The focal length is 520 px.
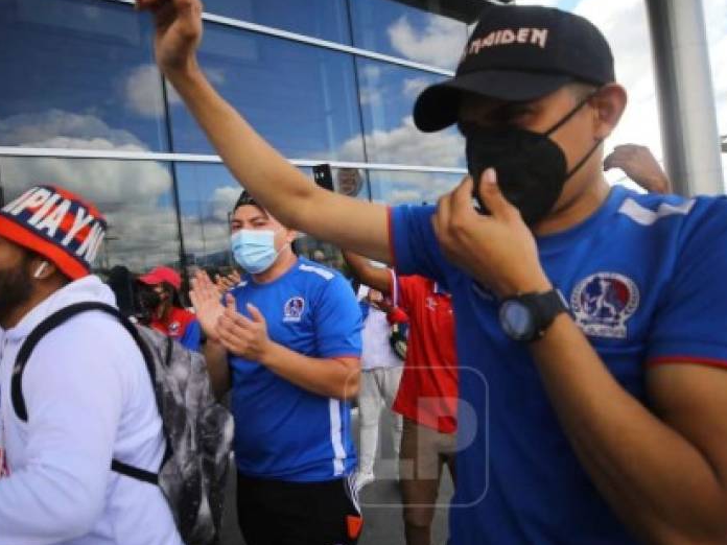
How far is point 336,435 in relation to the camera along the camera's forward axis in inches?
91.7

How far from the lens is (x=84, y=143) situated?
4827mm

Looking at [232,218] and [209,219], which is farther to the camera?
[209,219]

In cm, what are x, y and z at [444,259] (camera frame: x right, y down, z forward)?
(20, -3, 135)

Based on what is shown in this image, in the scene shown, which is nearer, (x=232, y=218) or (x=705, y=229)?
(x=705, y=229)

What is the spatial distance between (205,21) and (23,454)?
18.5 ft

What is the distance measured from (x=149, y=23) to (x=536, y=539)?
19.8 ft

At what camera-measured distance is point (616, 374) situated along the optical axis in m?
0.99

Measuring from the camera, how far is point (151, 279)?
13.3 feet

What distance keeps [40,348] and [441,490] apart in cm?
294

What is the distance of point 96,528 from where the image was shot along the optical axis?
4.68 ft

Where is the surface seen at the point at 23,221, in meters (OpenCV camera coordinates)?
(-1.17, -0.17, 1.68)

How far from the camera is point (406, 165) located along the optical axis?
8.09 meters

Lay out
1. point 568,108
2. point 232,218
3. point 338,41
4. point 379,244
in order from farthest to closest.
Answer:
point 338,41, point 232,218, point 379,244, point 568,108

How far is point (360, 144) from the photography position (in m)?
7.50

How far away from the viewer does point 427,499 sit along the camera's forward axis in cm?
260

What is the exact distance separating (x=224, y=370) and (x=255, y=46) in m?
5.16

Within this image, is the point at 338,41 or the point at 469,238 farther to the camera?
the point at 338,41

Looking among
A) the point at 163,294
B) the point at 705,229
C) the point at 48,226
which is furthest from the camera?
the point at 163,294

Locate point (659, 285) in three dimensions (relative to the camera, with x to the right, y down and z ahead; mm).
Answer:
(515, 23, 954)

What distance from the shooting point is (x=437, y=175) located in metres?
8.52

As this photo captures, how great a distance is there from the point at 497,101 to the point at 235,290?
6.27 feet

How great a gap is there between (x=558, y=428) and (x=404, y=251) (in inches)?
21.4
